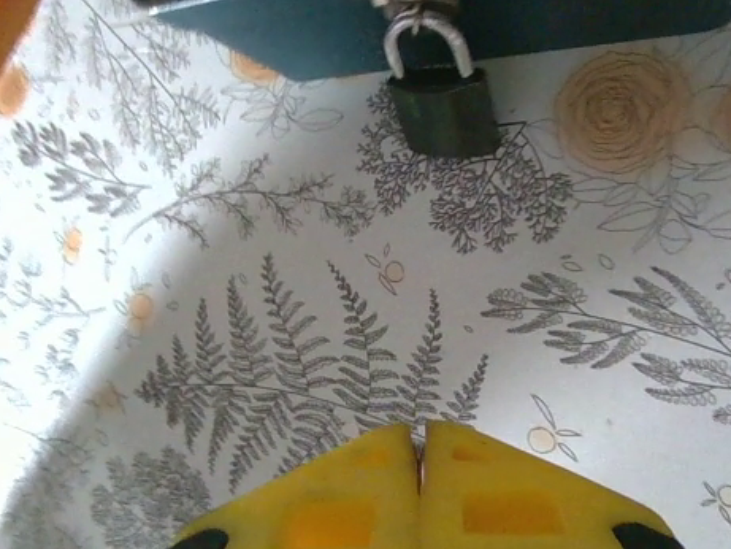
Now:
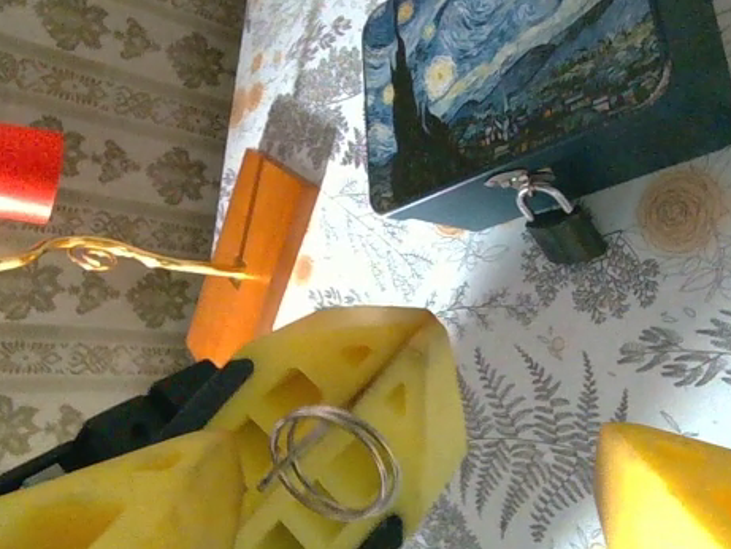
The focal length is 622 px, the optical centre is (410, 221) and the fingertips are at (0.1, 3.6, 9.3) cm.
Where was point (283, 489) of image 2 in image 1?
out of view
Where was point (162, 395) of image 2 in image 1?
out of view
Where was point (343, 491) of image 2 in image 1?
out of view
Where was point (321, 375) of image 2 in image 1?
out of view
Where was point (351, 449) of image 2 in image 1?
out of view
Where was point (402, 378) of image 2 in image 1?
out of view
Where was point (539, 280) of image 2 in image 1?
[383, 172]
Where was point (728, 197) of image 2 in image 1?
[700, 105]
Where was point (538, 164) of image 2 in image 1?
out of view
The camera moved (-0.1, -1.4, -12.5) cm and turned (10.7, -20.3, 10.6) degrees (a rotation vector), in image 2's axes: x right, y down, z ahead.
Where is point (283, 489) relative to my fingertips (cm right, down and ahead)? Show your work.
Same point in image 1: out of view, so can't triangulate
Depth ≈ 12.1 cm
Right of the camera = (x - centre x) * depth / focal length = (283 - 410) * 12.1 / 622 = -2.5 cm
Down from the camera = (y - centre y) * depth / focal length = (489 - 221) * 12.1 / 622 = 5.2 cm
Offset = (right, down, depth) - fingertips = (-2.5, 5.2, 12.1) - (0.1, 3.6, 9.3) = (-2.6, 1.6, 2.8) cm
Would the fingertips close on that exact spot? no
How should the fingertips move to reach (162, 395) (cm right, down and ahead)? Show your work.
Same point in image 1: out of view, so can't triangulate
Depth ≈ 17.4 cm
Right of the camera = (x - centre x) * depth / focal length = (162 - 410) * 17.4 / 622 = -6.9 cm
Down from the camera = (y - centre y) * depth / focal length = (395 - 221) * 17.4 / 622 = 4.9 cm
Offset = (right, down, depth) - fingertips = (-6.9, 4.9, 17.4) - (0.1, 3.6, 9.3) = (-7.0, 1.3, 8.1) cm
Would the fingertips close on that exact spot? no
